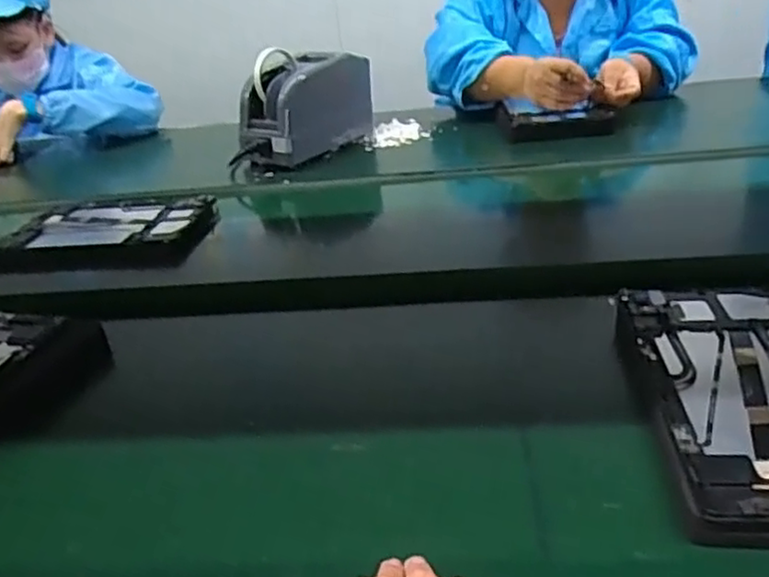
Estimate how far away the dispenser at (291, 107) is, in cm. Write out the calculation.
Opposite edges: (239, 109), (373, 110)
True size ~ 20.5 cm
Size in pixels = sqrt((373 - 239)**2 + (110 - 109)**2) = 134 px
Focal length ~ 680 px
Depth = focal length * true size / size in pixels = 680 * 20.5 / 134 = 104.0 cm
